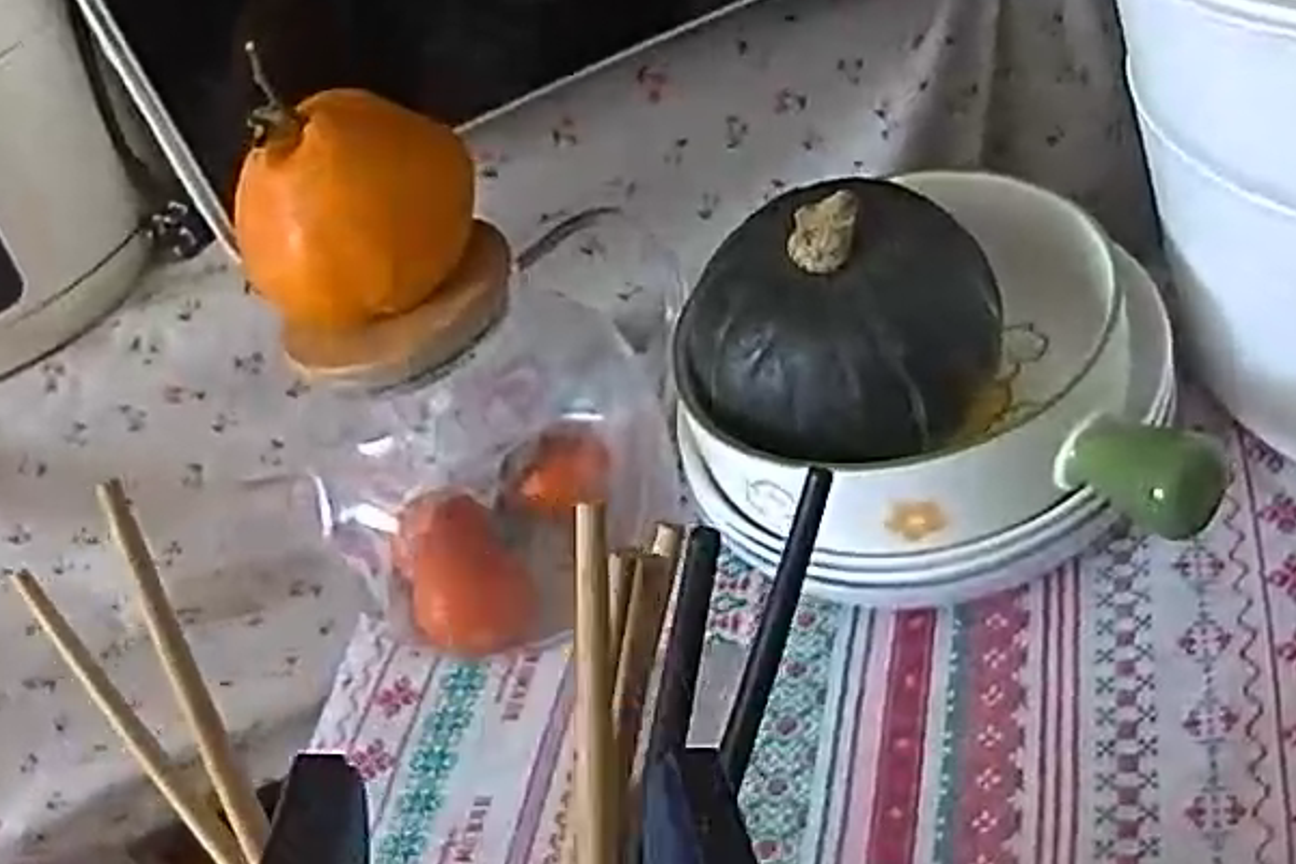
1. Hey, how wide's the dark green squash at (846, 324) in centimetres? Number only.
10.1
